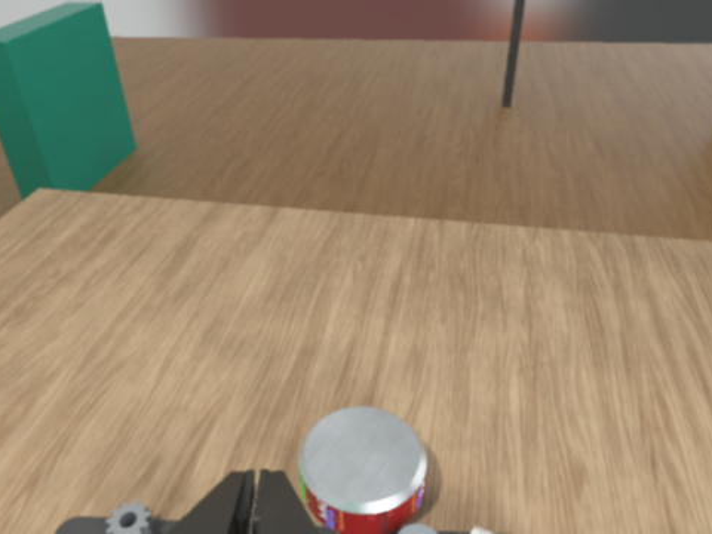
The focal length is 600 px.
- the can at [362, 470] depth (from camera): 38 cm
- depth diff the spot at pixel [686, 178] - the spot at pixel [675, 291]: 196 cm
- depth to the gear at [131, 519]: 38 cm
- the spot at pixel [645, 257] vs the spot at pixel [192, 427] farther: the spot at pixel [645, 257]
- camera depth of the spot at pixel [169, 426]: 46 cm
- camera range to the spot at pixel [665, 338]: 54 cm
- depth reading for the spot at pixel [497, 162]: 272 cm
